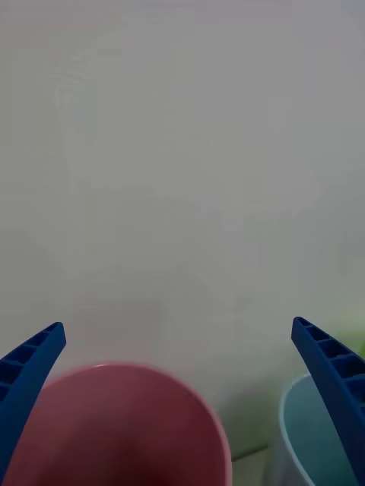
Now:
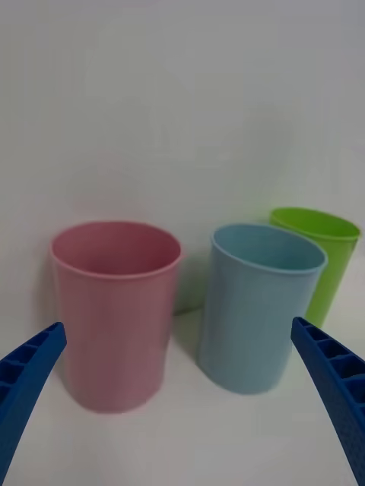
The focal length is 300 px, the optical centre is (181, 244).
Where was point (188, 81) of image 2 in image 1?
[249, 156]
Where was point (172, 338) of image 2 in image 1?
out of view
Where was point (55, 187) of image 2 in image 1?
[25, 319]
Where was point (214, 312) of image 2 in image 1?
out of view
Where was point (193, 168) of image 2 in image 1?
[248, 281]
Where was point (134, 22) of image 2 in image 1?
[167, 69]
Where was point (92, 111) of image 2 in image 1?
[90, 205]
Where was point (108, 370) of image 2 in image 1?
out of view
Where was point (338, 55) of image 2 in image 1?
out of view
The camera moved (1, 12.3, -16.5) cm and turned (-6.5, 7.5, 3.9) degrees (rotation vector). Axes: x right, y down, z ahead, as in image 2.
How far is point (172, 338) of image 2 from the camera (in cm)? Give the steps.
In image 1: out of view, so can't triangulate
Depth ≈ 55.2 cm
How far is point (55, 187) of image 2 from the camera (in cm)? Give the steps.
In image 1: (25, 319)
Lens distortion: small
With the camera's turn undone = (25, 319) rotated by (6.5, -7.5, -3.9) degrees = (-19, 300)
Shift in y = 300 − 187 = 113 px
Pixels from centre = 300 − 244 = 56 px
Depth = (focal length × move down − pixels from centre × move ahead) ÷ shift = (300 × 12.3 − 56 × (-16.5)) ÷ 113 = (3690 − (-924)) ÷ 113 = 4614 ÷ 113 = 40.8 cm
